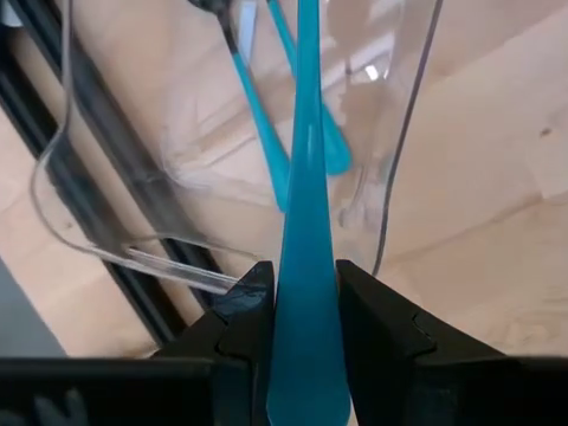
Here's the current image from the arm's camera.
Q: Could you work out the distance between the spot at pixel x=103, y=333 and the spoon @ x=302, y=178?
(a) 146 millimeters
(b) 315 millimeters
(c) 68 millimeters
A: b
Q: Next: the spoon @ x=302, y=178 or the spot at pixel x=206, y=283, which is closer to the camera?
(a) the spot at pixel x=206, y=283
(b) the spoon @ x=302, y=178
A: b
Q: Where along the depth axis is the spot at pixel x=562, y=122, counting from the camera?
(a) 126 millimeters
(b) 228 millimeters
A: b
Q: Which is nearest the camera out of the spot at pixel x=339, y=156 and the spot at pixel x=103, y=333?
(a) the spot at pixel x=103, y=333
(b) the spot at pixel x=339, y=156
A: b
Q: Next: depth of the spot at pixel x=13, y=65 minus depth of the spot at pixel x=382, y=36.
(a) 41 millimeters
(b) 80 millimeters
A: a
